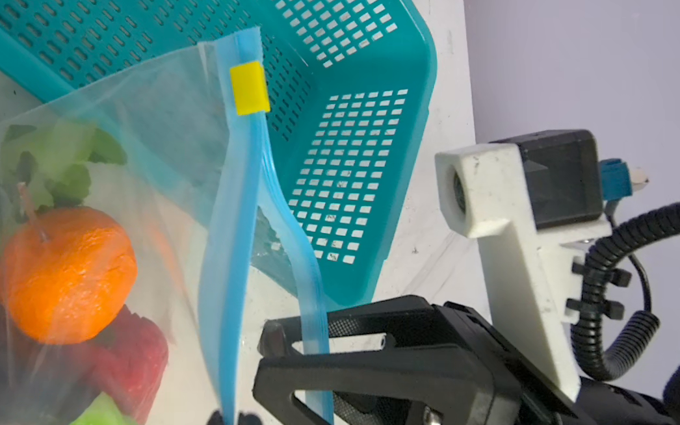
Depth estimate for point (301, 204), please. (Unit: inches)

15.4 inches.

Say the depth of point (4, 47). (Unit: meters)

0.150 meters.

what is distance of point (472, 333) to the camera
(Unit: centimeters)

19.8 centimeters.

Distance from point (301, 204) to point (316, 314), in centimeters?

20.8 centimeters.

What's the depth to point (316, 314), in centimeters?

19.2 centimeters.

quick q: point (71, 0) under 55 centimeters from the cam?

Yes.

